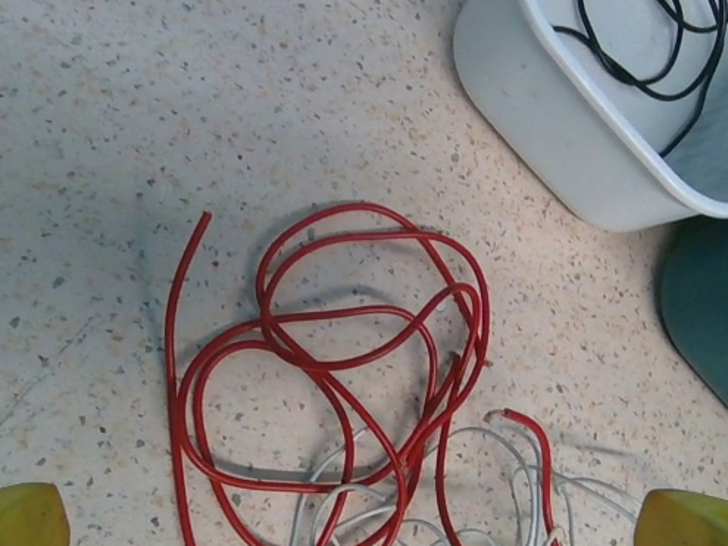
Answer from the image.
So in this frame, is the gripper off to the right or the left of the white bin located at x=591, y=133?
left
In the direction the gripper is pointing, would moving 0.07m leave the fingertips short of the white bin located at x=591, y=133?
yes
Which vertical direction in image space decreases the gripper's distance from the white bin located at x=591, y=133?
up
